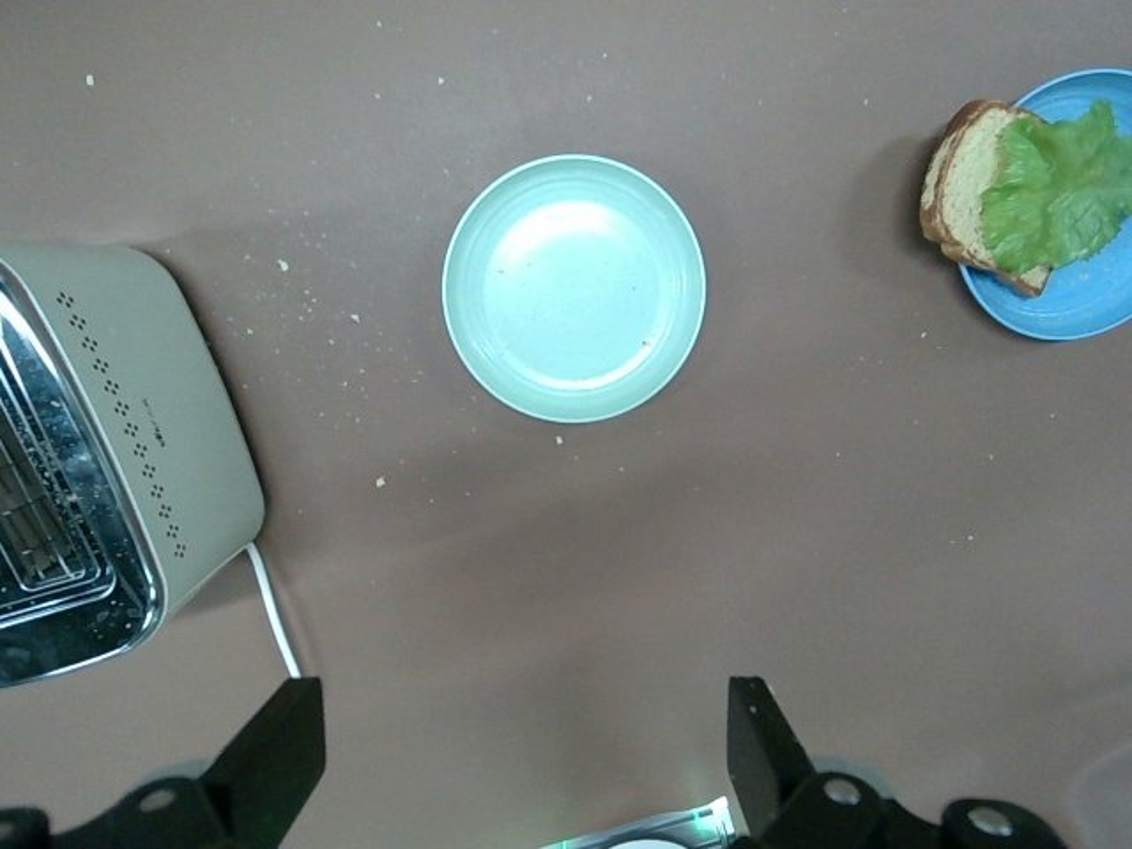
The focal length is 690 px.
Quick one: tapping the slice @ [964, 160] to move it farther from the toaster @ [131, 496]. right or left side, as seen in the image?
left
To slide the slice @ [964, 160] until it touches the toaster @ [131, 496], which way, left or right, must the slice @ [964, 160] be pushed as seen in the image?
left
